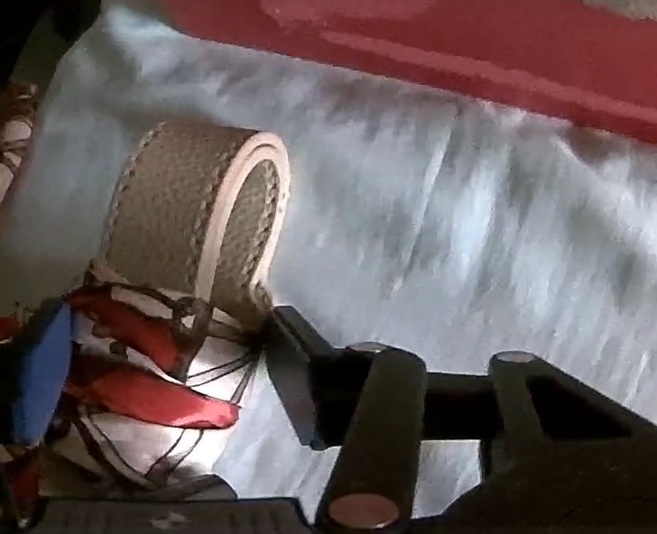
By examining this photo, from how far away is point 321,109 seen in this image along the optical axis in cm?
18.5

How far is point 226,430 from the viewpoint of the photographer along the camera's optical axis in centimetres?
15.3

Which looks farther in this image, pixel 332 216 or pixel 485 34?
pixel 332 216

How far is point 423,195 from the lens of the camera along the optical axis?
0.170 m

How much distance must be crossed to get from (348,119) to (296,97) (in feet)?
0.059

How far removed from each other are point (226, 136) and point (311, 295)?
5.1 centimetres

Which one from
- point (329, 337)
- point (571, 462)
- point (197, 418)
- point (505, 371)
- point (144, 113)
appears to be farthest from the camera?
point (144, 113)

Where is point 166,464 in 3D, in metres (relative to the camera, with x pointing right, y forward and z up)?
(-0.035, 0.145, -0.046)

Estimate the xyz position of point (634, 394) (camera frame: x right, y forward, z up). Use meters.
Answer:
(0.072, 0.144, -0.032)

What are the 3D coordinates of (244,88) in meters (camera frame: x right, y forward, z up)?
(-0.025, 0.194, 0.053)

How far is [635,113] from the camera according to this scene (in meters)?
0.154

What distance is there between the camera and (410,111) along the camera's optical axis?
17.8 centimetres

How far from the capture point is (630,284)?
15.1cm

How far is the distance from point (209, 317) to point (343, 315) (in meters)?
0.041

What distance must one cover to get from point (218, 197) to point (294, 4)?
6.4 centimetres

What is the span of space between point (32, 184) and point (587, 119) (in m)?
0.173

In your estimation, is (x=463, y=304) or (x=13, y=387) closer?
(x=13, y=387)

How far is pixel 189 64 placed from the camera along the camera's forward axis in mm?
202

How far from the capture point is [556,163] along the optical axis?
0.164 metres

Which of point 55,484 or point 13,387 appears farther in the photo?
point 55,484

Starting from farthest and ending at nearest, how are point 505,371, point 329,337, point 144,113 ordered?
point 144,113
point 329,337
point 505,371

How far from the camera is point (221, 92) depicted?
19.6 centimetres

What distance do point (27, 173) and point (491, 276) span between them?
0.505 feet
